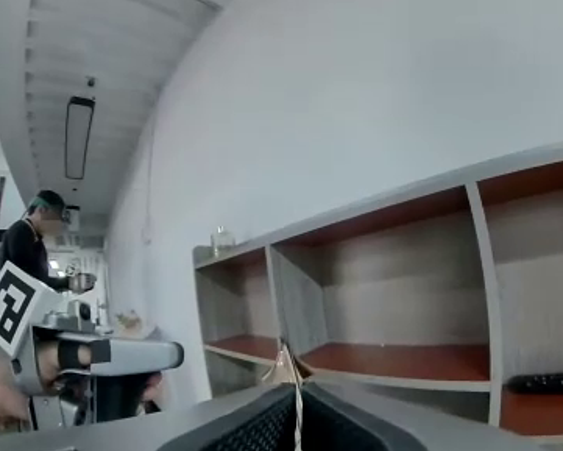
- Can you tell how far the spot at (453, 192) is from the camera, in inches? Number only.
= 8.9
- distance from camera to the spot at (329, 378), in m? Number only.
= 0.287
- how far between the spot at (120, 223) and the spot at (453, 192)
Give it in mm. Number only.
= 3238
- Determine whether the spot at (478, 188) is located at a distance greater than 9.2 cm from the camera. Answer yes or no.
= Yes.
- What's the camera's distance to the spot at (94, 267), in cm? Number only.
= 361.9
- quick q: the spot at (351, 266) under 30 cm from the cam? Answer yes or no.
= No.
